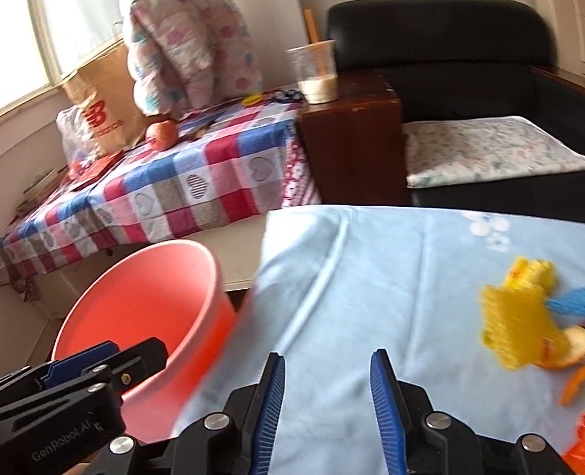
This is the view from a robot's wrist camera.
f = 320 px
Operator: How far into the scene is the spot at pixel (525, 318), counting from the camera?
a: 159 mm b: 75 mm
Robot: a
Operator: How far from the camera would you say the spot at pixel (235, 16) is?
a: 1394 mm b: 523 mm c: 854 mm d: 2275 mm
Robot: c
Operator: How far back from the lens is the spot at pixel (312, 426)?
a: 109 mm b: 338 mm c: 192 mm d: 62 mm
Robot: c
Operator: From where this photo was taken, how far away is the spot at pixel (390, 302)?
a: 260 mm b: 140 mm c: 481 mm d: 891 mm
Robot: a
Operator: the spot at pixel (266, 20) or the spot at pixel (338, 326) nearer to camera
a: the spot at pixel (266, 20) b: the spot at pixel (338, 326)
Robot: b
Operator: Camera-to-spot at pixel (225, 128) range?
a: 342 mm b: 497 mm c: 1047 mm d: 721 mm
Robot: d
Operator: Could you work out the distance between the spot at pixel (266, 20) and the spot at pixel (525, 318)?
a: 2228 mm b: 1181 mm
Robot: b
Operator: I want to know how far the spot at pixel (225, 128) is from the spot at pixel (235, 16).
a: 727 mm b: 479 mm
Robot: b
